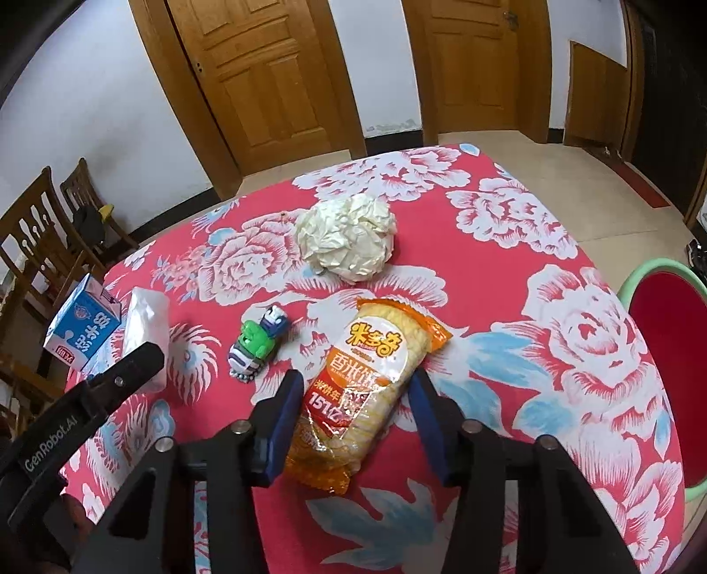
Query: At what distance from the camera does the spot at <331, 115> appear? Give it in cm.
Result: That's 136.0 cm.
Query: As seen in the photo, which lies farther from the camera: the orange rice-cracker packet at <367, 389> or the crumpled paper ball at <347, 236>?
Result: I think the crumpled paper ball.
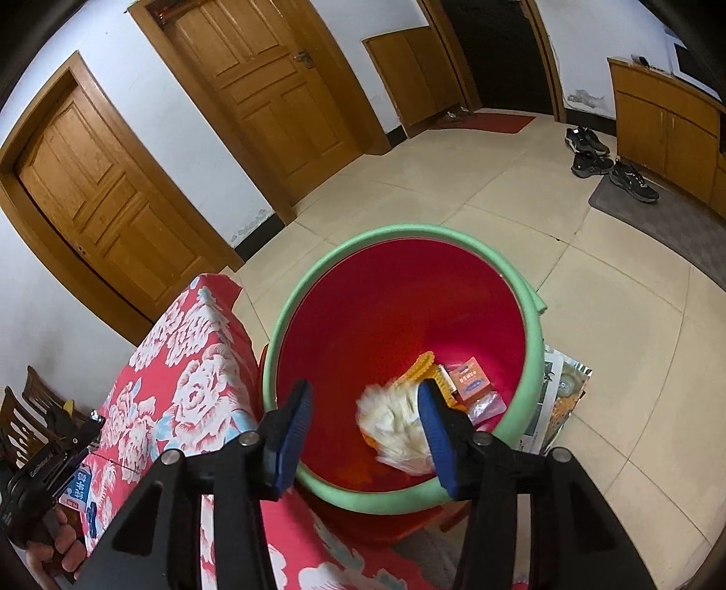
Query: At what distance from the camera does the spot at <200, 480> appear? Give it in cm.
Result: That's 6.0 cm.
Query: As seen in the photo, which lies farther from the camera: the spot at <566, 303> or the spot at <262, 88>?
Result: I think the spot at <262, 88>.
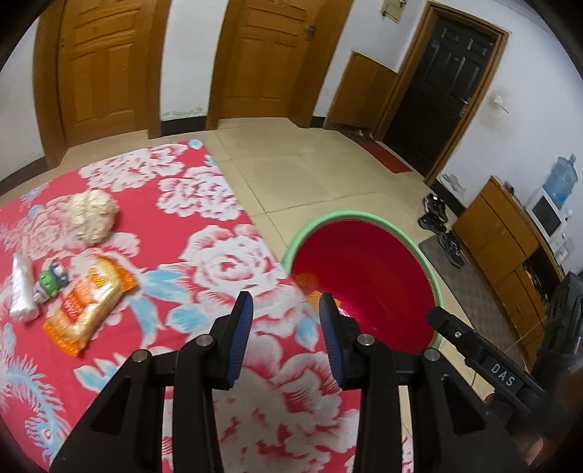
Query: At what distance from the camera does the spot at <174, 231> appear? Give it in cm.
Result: That's 20.7 cm.
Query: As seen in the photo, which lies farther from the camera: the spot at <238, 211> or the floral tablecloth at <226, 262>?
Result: I think the spot at <238, 211>.
